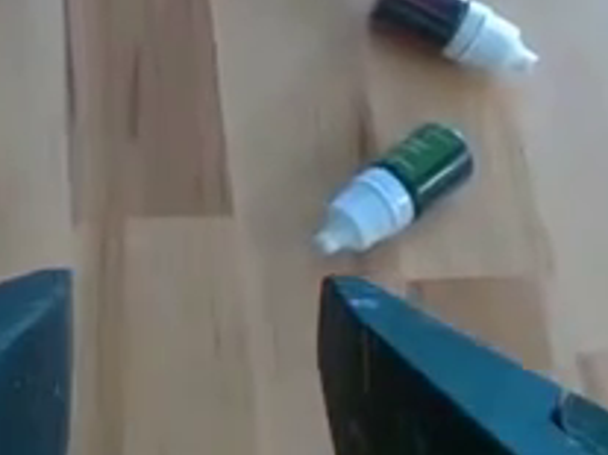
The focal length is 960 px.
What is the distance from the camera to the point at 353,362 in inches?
3.79

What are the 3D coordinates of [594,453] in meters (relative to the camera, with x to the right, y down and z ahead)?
(0.019, 0.015, 0.072)

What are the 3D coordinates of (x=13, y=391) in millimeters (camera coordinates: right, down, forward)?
(-24, 14, 78)

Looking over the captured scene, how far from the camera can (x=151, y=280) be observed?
9.65 inches

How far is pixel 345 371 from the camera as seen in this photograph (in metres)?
0.10

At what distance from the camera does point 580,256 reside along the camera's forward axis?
284mm

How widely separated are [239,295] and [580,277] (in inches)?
3.78

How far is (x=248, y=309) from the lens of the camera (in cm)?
25.0

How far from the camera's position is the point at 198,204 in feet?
0.84

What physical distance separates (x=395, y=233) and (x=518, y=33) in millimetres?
70

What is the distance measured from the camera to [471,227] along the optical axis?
278 millimetres

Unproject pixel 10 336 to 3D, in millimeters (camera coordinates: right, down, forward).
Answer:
(-26, 10, 83)

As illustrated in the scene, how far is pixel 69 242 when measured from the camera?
242mm

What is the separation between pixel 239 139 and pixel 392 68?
0.05 meters

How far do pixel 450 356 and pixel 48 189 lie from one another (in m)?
0.18

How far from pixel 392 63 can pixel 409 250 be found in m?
0.06

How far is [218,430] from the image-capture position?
0.778 feet

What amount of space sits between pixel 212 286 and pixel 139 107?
2.14 inches
